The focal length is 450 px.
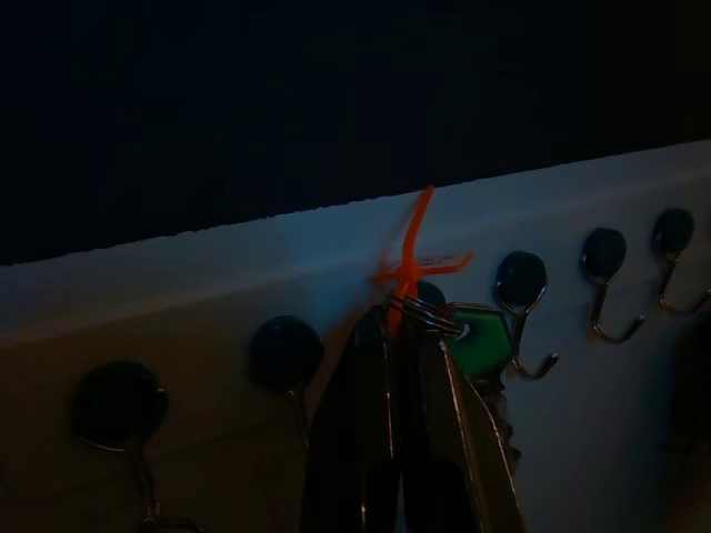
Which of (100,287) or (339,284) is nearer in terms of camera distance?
(100,287)

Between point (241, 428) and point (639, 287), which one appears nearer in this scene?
point (241, 428)

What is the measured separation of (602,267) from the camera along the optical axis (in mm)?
170

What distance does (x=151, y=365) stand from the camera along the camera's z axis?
109 mm

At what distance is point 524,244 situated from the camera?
0.515 ft

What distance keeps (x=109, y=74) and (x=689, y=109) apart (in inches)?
8.51

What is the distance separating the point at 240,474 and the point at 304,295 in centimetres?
5.2

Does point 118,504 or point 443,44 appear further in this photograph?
point 443,44

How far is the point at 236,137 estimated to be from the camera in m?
0.116

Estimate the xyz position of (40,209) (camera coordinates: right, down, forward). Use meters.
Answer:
(-0.072, -0.014, 0.101)

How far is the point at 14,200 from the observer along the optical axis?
3.90 inches

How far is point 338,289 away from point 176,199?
0.049 m

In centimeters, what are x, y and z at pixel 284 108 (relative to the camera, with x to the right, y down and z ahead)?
(-2.0, -4.4, 12.1)

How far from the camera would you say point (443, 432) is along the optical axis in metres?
0.071

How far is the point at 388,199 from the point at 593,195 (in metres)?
0.088

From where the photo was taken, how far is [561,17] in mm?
157

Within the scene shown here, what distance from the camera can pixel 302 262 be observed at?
4.88 inches

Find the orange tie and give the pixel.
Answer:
(409, 244)
